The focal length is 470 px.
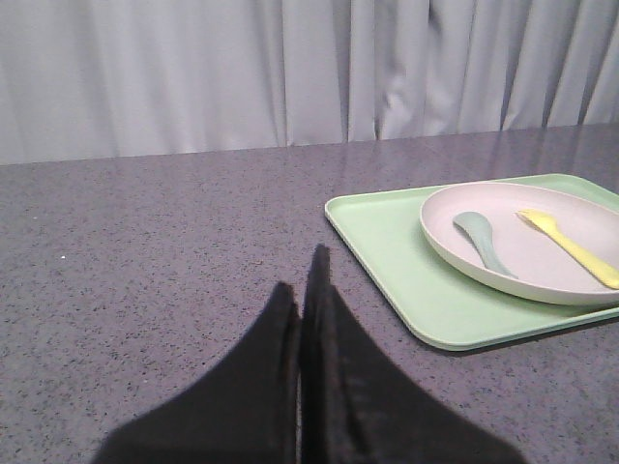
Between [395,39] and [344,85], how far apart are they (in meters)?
0.110

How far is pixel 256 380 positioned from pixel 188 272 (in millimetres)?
392

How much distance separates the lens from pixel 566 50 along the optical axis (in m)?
0.881

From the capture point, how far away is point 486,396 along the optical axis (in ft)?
1.070

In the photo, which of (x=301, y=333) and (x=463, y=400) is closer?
(x=301, y=333)

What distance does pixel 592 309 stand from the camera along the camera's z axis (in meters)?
0.412

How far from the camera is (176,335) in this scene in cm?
37.2

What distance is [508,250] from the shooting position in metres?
0.490

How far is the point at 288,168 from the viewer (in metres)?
0.705

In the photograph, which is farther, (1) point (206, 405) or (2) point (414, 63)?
(2) point (414, 63)

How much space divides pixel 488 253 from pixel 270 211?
0.251 m

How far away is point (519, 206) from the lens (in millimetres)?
572

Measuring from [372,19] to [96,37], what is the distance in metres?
0.402

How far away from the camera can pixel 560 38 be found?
86.4cm

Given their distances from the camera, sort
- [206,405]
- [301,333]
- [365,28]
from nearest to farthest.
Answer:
[206,405]
[301,333]
[365,28]

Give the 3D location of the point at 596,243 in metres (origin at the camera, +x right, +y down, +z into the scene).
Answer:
(0.304, 0.035, 0.508)

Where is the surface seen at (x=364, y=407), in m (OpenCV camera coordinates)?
(0.008, 0.028, 0.068)

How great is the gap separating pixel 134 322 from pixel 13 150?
436 mm

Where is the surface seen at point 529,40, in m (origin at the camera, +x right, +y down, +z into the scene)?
(0.386, -0.300, 0.842)

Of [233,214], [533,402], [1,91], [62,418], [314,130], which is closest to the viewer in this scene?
[62,418]

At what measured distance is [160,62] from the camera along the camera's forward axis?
2.248 ft

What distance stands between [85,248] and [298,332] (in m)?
0.434
